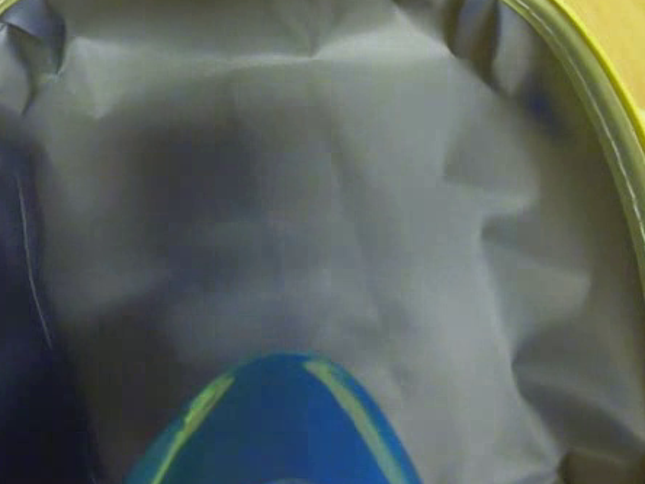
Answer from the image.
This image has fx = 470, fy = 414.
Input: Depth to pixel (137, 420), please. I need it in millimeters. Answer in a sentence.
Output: Seen from the camera, pixel (137, 420) lies at a depth of 138 mm.
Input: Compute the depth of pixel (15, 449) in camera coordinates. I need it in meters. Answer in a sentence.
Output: The range from the camera to pixel (15, 449) is 0.087 m.
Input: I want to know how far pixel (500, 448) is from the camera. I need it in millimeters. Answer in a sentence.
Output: Relative to the camera, pixel (500, 448) sits at a depth of 174 mm.
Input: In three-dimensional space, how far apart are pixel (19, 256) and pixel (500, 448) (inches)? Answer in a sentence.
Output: The distance separating pixel (19, 256) and pixel (500, 448) is roughly 8.1 in.
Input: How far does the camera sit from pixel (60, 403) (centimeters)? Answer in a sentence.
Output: In camera coordinates, pixel (60, 403) has a depth of 11.7 cm.
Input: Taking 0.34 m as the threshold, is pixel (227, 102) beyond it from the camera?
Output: Nope.
